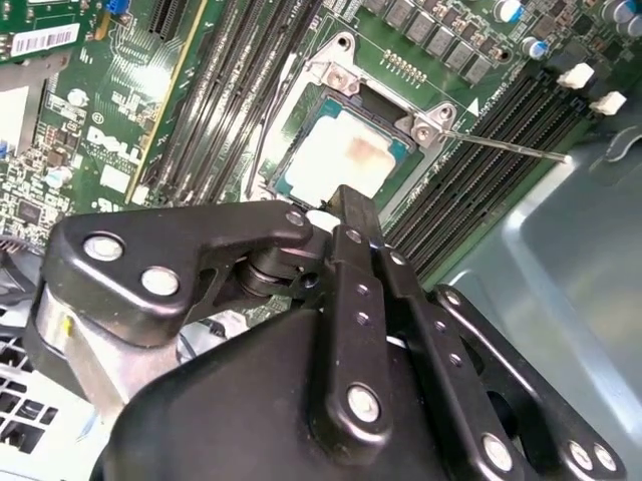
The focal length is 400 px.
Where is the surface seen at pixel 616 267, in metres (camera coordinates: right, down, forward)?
(0.113, 0.011, 0.150)

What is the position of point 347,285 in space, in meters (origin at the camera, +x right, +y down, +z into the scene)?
(0.006, 0.011, 0.091)

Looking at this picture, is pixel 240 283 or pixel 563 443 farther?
pixel 240 283

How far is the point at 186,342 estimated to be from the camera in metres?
0.282

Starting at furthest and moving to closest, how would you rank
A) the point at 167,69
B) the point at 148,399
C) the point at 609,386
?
1. the point at 167,69
2. the point at 609,386
3. the point at 148,399

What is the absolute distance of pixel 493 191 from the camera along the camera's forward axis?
0.201m

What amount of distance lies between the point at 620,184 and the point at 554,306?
0.190ft

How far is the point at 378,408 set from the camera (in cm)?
6.3

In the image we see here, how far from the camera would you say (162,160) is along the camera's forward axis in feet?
0.636

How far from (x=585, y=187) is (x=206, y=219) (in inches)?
6.81

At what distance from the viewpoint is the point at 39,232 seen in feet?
0.738

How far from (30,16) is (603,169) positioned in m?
0.222

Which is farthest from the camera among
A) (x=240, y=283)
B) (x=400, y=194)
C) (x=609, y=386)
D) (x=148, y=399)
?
(x=400, y=194)

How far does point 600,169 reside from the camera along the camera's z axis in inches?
6.97

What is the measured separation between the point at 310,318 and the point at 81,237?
0.046 meters

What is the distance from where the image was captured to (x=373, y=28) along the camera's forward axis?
16.4 centimetres

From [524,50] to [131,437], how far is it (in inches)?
7.47

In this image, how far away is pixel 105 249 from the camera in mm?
69

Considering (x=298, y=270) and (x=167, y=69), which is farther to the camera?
(x=167, y=69)

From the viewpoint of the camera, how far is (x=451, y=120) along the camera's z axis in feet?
0.602

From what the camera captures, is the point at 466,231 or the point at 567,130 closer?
the point at 567,130

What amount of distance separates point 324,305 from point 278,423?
0.033 m

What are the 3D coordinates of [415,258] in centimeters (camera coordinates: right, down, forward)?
(5.4, 1.1, 22.4)
